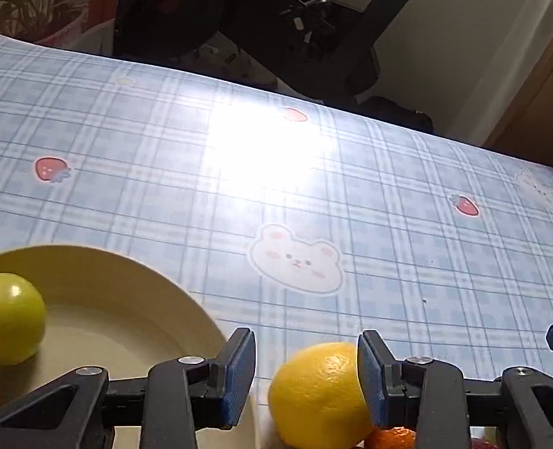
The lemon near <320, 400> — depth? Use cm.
19.7 cm.
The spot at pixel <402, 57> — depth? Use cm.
119.5 cm.
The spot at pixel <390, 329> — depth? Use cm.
29.3 cm.
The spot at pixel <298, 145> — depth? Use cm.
39.2 cm.
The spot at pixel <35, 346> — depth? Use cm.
20.4 cm.
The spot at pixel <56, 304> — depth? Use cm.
23.3 cm.
